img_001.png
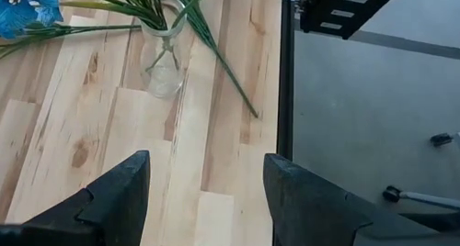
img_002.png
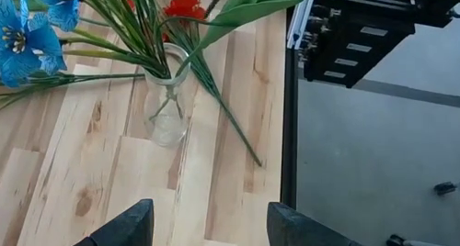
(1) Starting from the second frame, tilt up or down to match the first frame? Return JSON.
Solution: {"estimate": "down"}
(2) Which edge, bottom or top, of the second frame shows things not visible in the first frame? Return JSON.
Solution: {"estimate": "top"}
